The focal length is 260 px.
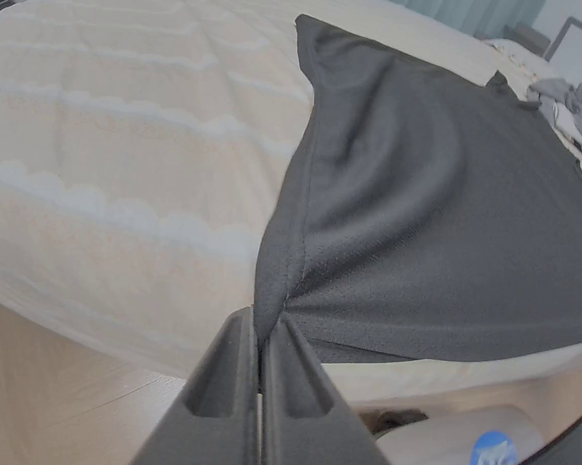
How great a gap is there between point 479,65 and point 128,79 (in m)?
0.863

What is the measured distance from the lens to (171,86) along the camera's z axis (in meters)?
0.167

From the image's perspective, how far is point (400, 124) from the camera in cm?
19.3

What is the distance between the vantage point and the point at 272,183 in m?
0.148

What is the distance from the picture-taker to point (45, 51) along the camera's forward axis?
0.149 metres

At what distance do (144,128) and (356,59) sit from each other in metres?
0.231

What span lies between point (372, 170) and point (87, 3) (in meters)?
0.461

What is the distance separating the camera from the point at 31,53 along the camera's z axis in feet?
0.467

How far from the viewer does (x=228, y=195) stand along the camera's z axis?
0.137 m

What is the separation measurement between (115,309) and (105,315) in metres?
0.015

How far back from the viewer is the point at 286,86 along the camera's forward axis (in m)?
0.207

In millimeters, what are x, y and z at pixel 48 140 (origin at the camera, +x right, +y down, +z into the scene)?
(-149, -50, 115)

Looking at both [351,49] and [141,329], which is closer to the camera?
[141,329]

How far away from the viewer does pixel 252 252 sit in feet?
0.421

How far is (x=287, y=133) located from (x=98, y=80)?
0.158 metres

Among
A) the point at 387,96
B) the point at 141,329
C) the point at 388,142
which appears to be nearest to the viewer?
the point at 141,329

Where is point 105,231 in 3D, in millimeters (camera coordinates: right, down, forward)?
(-90, 3, 112)

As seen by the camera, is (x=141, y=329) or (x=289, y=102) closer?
(x=141, y=329)

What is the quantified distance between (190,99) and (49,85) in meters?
0.123

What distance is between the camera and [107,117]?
0.447 feet

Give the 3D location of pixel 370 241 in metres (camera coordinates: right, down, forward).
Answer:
(0.040, 0.005, 0.133)

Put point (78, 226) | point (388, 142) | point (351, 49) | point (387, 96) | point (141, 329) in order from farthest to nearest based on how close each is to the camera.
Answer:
point (351, 49)
point (387, 96)
point (388, 142)
point (141, 329)
point (78, 226)

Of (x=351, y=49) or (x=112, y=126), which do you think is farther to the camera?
(x=351, y=49)
